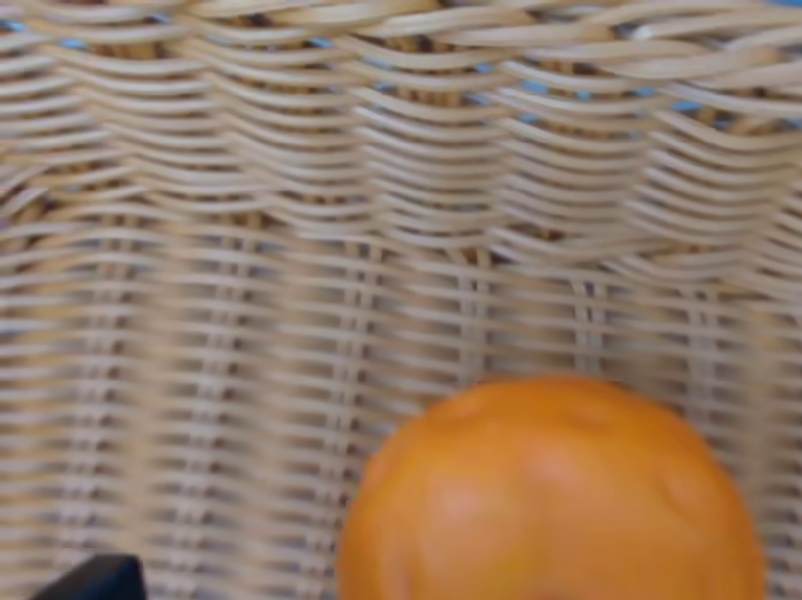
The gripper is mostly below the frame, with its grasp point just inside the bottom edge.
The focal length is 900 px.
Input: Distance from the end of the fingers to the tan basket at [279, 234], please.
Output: Close to 3.9 inches.
